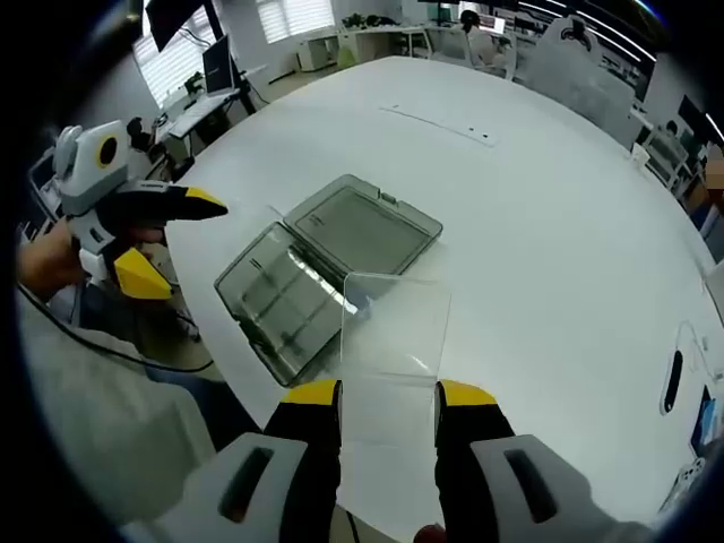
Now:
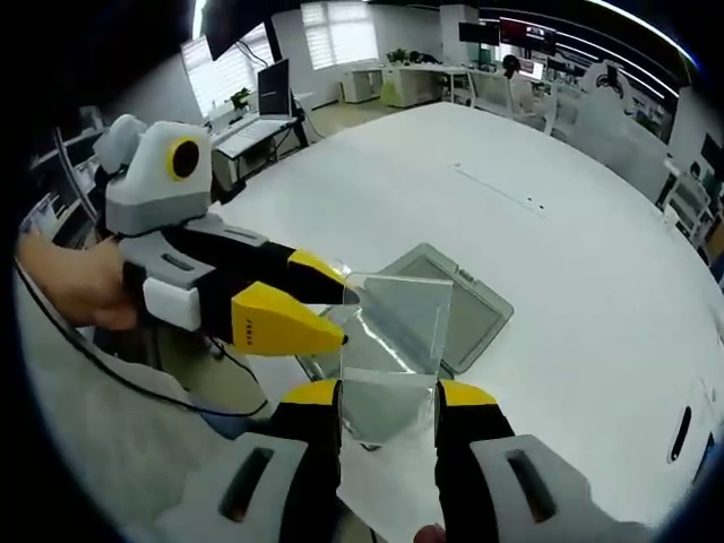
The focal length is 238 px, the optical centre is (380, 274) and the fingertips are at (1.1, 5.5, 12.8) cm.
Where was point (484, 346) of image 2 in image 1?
[406, 265]
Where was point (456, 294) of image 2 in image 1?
[381, 220]
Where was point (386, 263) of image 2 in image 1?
[305, 196]
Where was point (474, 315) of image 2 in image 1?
[398, 236]
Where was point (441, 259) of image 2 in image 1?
[364, 187]
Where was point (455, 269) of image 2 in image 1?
[377, 194]
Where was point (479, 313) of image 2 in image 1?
[404, 235]
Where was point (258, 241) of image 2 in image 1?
[164, 188]
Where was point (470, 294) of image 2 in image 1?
[393, 216]
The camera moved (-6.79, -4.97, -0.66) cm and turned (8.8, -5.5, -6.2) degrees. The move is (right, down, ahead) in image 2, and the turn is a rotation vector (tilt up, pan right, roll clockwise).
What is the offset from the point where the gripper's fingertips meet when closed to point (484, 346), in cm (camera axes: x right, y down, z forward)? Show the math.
Match in image 1: (406, 265)
Lens distortion: too large to triangulate
Depth by eye ≈ 24.4 cm
Right of the camera ≈ 11.8 cm
Down from the camera ≈ 8.3 cm
Offset = (right, down, depth) - fingertips = (11.8, 8.3, 24.4) - (1.1, 5.5, 12.8) = (10.7, 2.8, 11.6) cm
Between the fingers? no
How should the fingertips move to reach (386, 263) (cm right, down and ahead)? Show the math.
Match in image 1: (305, 196)
Lens distortion: too large to triangulate
Depth by eye ≈ 37.4 cm
Right of the camera = (x - centre x) × depth / focal length = (386 - 380) × 37.4 / 238 = 0.9 cm
Down from the camera = (y - centre y) × depth / focal length = (263 - 274) × 37.4 / 238 = -1.7 cm
Offset = (right, down, depth) - fingertips = (0.9, -1.7, 37.4) - (1.1, 5.5, 12.8) = (-0.2, -7.2, 24.6) cm
Between the fingers? no
